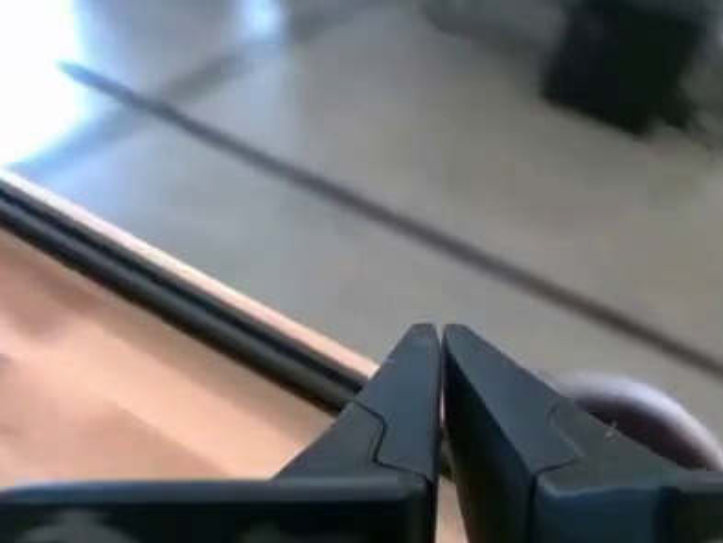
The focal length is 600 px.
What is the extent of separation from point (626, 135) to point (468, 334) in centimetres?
247.3

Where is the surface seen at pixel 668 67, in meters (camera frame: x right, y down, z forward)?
(1.114, -0.739, 2.074)

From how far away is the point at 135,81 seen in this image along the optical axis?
80.78 inches

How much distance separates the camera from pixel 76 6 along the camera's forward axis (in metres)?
2.36

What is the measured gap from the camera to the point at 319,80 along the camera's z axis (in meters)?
2.24

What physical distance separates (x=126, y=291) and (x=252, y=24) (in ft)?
7.81

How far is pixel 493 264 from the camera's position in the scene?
5.491ft

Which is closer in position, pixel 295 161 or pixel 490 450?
pixel 490 450

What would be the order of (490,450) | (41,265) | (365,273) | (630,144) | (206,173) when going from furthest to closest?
1. (630,144)
2. (206,173)
3. (365,273)
4. (41,265)
5. (490,450)

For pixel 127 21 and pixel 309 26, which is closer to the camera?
pixel 127 21

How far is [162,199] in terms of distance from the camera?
167.5 cm

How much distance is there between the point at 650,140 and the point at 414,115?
0.96 metres

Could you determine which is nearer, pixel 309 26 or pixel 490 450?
pixel 490 450

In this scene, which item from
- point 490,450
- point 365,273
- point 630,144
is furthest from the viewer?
point 630,144

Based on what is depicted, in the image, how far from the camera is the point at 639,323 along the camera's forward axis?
5.236 ft

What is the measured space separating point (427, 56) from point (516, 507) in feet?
8.60

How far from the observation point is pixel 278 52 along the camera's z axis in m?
2.34

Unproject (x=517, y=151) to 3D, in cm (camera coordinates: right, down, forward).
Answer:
(55.8, -42.6, 208.9)

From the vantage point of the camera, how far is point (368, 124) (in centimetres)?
207.9

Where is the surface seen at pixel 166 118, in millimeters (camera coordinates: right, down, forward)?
(-622, -491, 1935)

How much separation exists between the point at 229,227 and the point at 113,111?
0.64 m

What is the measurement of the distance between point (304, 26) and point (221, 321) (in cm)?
244.6

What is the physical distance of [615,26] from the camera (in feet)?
6.80
